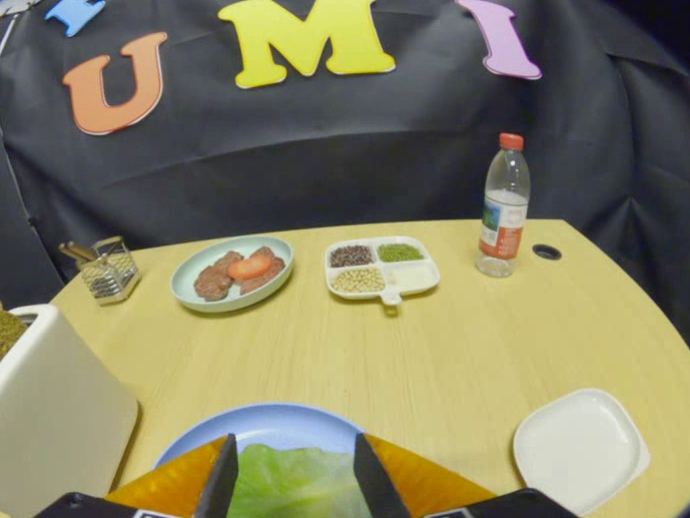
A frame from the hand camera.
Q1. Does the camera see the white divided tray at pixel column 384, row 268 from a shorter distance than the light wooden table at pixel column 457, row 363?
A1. Nope.

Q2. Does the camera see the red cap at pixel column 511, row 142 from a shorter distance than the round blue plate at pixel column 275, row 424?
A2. Nope.

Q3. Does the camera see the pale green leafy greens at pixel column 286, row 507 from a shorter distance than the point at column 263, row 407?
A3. Yep.

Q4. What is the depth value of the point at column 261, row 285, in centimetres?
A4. Roughly 45.1 cm.

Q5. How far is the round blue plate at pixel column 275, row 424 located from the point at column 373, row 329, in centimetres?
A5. About 17.5 cm, straight-line.

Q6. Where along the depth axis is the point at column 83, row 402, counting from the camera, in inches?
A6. About 6.7 in.

